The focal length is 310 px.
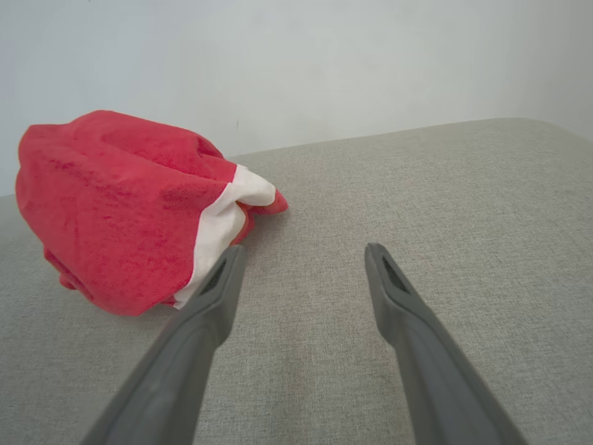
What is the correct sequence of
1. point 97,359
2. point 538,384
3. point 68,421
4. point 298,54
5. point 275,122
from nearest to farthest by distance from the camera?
point 538,384
point 68,421
point 97,359
point 298,54
point 275,122

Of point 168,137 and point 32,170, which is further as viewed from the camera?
point 168,137

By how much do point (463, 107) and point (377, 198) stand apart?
455mm

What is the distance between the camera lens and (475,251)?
21.0 cm

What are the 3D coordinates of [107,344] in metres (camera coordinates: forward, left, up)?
(0.205, 0.129, -0.083)

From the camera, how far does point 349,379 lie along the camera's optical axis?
157 mm

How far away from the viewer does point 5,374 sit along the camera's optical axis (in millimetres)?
201

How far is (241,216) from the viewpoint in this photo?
218 millimetres

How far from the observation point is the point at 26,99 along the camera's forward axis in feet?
2.026

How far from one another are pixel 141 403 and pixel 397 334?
0.203ft

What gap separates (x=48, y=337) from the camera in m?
0.219

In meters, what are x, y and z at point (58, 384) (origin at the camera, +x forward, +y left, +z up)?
(0.189, 0.152, -0.103)

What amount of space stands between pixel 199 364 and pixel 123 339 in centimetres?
17.1

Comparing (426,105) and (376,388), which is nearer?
(376,388)

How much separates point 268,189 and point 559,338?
0.208 meters

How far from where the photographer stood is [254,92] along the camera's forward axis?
23.58 inches

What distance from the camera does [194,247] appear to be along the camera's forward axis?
0.192 meters

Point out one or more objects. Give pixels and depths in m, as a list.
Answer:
- garment (124, 204): 0.183 m
